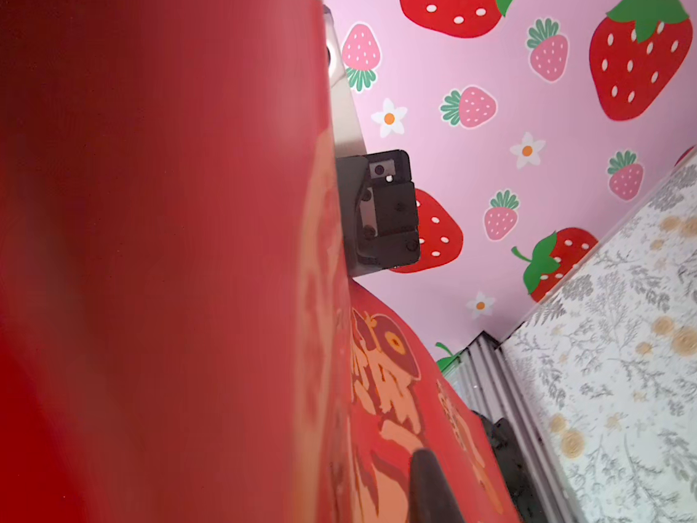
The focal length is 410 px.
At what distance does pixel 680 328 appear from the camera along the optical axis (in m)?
0.54

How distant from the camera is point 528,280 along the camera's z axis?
0.84m

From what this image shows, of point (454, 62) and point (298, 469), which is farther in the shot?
point (454, 62)

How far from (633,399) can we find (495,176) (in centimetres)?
40.0

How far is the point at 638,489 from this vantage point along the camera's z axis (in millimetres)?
484

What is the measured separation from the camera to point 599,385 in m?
0.60

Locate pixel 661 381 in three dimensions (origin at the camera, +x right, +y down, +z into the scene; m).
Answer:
(0.410, 0.146, 0.522)

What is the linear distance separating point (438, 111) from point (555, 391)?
0.48 metres

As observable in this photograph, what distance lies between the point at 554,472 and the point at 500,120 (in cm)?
53.2

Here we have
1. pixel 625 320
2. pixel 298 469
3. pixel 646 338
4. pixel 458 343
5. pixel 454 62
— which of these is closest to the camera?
pixel 298 469

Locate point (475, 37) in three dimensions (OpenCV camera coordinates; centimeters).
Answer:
(21.1, -34.6, 65.9)

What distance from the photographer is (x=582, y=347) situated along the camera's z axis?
65.9 cm

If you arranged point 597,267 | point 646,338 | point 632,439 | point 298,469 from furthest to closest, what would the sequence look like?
point 597,267 > point 646,338 > point 632,439 > point 298,469

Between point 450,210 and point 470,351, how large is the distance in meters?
0.31

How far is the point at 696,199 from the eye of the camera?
0.61 meters

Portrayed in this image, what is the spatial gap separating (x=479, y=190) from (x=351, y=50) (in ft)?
1.08

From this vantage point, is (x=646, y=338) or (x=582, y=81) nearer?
(x=646, y=338)

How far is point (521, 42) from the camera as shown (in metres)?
0.66

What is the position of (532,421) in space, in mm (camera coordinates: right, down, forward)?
(303, 243, 670)

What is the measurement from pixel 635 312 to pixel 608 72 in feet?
1.24

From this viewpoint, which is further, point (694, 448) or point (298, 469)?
point (694, 448)

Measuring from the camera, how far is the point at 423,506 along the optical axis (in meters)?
0.08

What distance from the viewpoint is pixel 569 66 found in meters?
0.67
